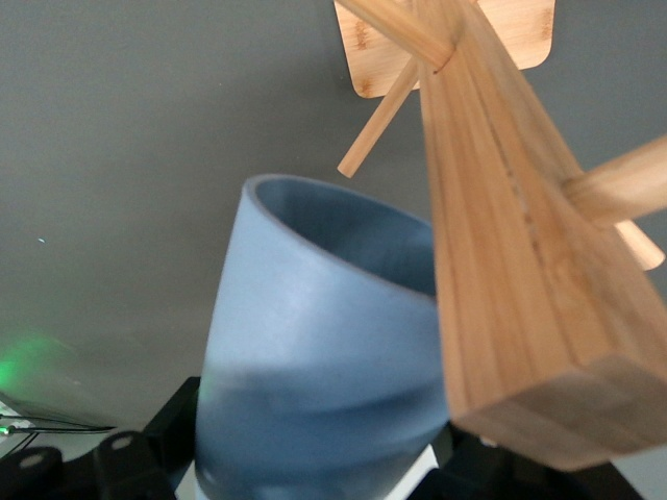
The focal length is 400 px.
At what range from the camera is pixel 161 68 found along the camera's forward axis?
1.214 ft

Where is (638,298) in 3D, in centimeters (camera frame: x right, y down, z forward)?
(4.2, 0.7, 5.5)

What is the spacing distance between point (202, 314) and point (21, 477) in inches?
21.41

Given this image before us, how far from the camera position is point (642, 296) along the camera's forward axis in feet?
0.188

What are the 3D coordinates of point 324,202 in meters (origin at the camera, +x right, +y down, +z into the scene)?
(-0.004, -0.016, 0.136)

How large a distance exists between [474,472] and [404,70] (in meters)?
0.187

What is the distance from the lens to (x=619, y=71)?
12.80 inches

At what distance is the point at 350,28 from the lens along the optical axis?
1.050 feet

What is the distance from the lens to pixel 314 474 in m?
0.097

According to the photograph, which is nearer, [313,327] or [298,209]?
[313,327]

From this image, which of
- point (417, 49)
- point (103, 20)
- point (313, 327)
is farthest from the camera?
point (103, 20)

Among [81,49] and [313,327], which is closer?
[313,327]

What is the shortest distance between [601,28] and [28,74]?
0.511 m

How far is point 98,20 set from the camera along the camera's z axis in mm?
348

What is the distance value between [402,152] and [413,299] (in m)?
0.343

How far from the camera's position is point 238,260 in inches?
3.69

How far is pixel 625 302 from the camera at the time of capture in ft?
0.170

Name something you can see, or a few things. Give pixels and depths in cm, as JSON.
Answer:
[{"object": "cup", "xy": [313, 385], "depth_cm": 8.5}, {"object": "wooden post", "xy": [511, 260], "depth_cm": 6.1}]
